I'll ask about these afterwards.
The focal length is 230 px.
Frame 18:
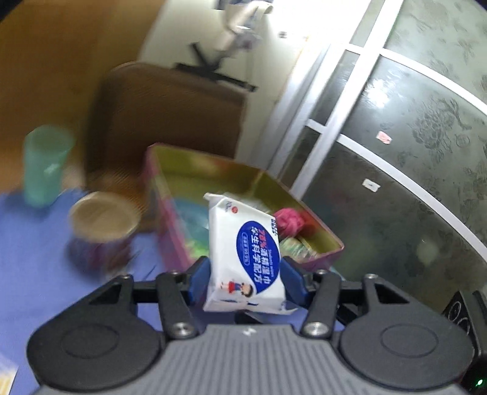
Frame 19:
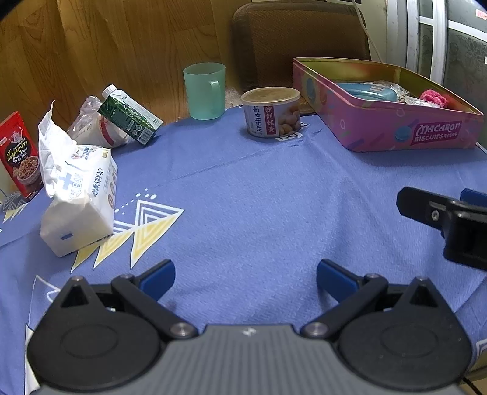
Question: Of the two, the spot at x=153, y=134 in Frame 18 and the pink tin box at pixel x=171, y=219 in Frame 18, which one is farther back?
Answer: spot at x=153, y=134 in Frame 18

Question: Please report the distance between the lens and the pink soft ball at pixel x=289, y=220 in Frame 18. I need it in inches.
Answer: 17.4

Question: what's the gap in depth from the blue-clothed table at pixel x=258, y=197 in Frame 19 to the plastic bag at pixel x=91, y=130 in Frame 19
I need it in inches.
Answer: 4.9

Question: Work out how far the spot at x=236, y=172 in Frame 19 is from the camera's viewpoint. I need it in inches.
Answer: 10.1

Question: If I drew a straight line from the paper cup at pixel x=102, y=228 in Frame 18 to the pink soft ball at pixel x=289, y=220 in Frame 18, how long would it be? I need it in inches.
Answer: 13.2

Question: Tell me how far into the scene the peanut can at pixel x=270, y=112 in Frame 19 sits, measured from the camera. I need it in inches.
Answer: 11.0

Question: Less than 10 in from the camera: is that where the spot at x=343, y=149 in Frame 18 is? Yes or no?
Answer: no

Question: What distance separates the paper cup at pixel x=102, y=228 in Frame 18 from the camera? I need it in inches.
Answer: 8.3

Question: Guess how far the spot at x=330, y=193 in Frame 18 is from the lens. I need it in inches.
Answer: 21.4

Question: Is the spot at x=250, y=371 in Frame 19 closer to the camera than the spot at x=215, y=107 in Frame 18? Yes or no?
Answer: yes

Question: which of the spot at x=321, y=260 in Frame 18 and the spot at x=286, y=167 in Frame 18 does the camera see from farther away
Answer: spot at x=286, y=167 in Frame 18

